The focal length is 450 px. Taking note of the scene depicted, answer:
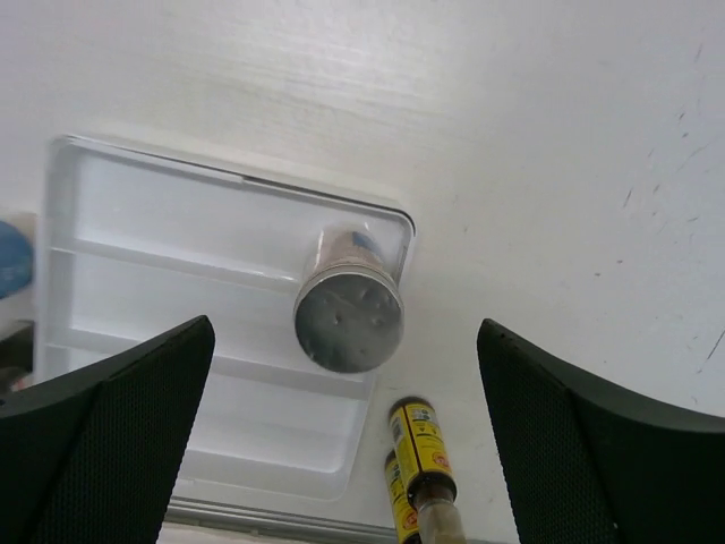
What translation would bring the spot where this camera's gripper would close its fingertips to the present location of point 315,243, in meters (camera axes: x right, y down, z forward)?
(-0.033, -0.046, 0.216)

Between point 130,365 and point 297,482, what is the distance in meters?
0.354

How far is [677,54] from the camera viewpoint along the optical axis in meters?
0.345

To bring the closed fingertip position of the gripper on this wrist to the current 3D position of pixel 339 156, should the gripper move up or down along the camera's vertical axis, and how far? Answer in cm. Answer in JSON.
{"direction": "up", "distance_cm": 11.4}

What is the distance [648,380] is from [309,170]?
1.216ft

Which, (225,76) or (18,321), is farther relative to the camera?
(18,321)

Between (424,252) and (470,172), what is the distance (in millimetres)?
75

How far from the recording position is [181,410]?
0.124 meters

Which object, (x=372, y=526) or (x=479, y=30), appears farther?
(x=372, y=526)

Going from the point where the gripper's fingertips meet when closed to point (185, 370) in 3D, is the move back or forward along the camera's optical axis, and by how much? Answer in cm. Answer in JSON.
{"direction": "back", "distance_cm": 2.3}

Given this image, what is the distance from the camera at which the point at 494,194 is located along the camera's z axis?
36.8 cm

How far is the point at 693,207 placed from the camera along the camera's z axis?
378mm

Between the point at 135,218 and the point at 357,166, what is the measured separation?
0.599 feet

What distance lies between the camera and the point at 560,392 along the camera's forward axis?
0.287 ft

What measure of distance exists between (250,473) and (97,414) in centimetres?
35.9

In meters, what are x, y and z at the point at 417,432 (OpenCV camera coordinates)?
(0.044, 0.125, 0.360)

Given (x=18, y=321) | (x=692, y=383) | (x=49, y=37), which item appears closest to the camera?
(x=49, y=37)

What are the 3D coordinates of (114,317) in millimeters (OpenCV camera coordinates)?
(-211, 33, 375)

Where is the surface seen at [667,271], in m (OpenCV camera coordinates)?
(0.272, -0.007, 0.392)

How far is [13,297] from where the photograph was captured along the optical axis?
1.220ft

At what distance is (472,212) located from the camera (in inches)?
14.60

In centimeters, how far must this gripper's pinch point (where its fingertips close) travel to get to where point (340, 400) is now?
27.4

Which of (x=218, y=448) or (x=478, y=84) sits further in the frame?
(x=218, y=448)

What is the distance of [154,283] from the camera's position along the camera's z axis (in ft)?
1.208

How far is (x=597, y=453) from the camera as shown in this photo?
0.073 meters

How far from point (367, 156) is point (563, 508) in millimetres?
307

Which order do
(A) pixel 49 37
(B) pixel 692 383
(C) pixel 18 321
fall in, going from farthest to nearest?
(B) pixel 692 383, (C) pixel 18 321, (A) pixel 49 37
